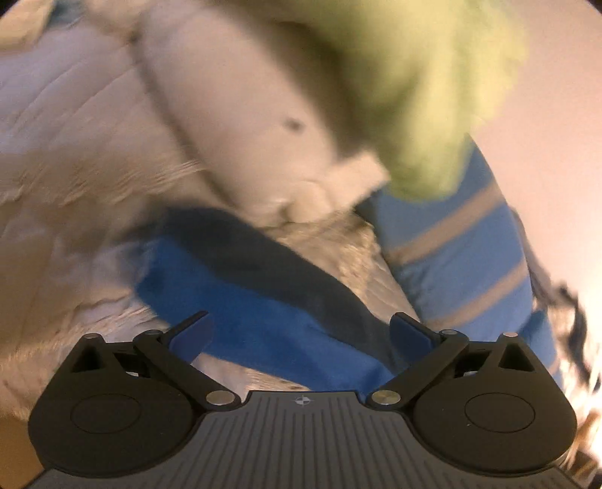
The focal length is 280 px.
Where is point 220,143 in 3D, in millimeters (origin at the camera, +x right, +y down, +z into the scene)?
(-74, -98, 231)

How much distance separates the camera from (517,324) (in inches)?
21.60

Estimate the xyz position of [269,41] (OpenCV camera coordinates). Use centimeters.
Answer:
(-2.7, -17.2, 17.9)

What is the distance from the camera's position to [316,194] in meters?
0.39

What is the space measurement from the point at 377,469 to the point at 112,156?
0.927 ft

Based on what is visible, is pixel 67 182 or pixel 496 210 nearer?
pixel 67 182

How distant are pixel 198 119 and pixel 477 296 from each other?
0.62 metres

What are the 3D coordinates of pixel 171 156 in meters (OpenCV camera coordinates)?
(-0.132, -0.097, 0.249)

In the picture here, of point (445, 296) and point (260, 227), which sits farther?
point (445, 296)

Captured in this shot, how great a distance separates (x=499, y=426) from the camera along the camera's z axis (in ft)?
0.14

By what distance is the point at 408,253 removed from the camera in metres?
0.55

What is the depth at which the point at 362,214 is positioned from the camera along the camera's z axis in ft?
1.84

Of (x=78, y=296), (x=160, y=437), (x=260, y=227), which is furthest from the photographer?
(x=260, y=227)

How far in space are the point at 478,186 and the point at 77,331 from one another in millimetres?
675

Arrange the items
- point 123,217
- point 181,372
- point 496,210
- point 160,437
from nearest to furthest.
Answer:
point 160,437
point 181,372
point 123,217
point 496,210

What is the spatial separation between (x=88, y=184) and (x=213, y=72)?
147mm

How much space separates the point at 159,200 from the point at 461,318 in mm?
625

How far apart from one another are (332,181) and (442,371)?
344mm

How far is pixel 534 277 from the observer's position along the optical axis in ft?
1.96

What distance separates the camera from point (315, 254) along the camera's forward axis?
16.18 inches

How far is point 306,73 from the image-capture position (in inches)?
7.57

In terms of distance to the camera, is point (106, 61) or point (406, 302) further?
point (406, 302)

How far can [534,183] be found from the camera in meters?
0.69
